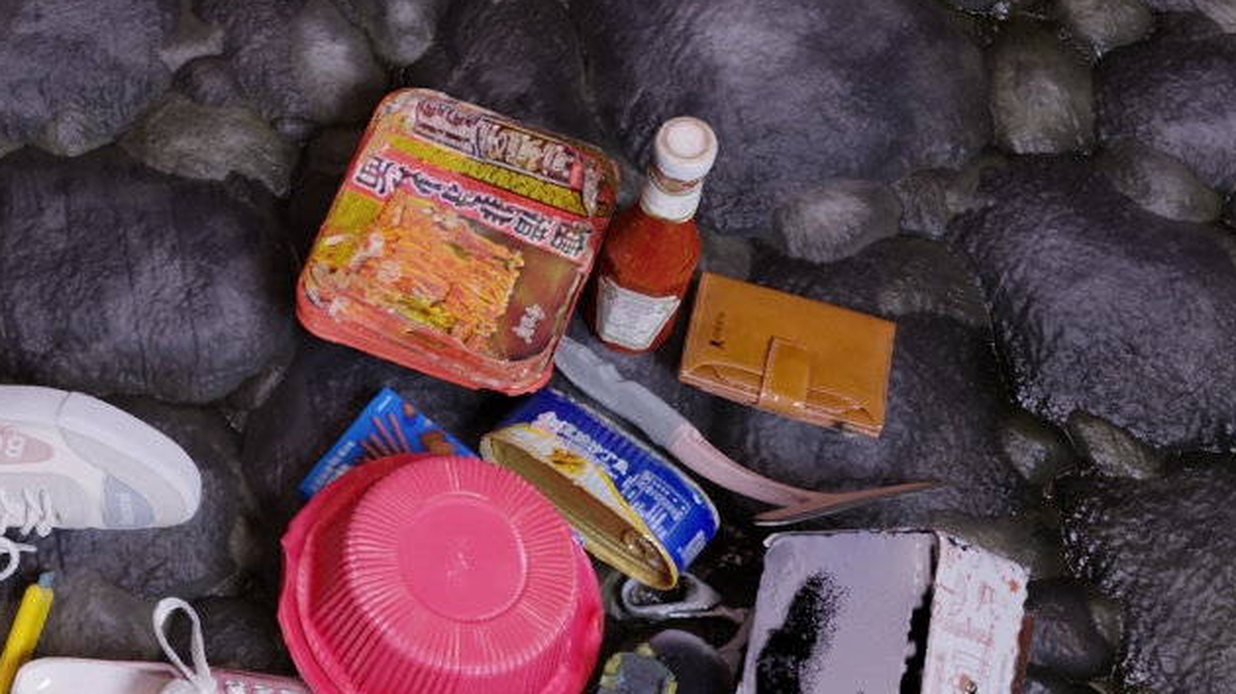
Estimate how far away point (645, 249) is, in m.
1.038
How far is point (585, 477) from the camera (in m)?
1.058
